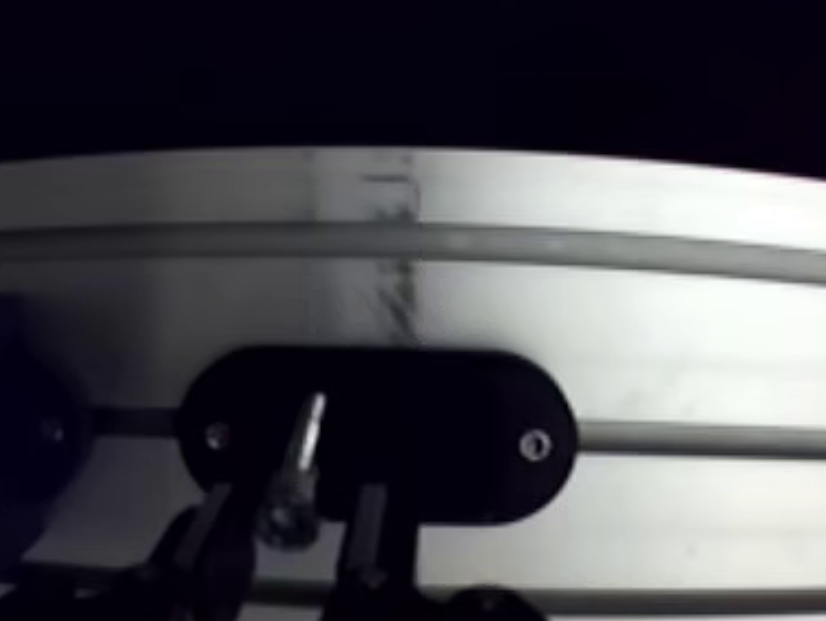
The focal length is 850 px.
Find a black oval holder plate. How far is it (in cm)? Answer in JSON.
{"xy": [438, 416], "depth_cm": 21.3}
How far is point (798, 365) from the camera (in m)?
0.220
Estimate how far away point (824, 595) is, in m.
0.245
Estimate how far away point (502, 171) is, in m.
0.207
